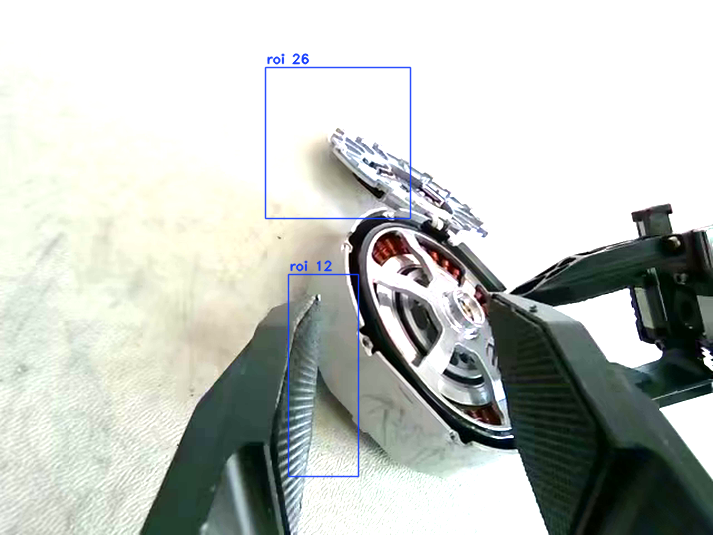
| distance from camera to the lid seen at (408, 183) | 21.9 centimetres |
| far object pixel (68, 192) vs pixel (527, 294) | pixel (527, 294) |
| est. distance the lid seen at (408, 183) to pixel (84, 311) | 15.5 centimetres |
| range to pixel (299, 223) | 17.8 centimetres |
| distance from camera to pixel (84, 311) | 10.7 centimetres |
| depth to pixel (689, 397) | 16.7 centimetres |
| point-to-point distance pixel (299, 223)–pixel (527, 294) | 9.9 centimetres |
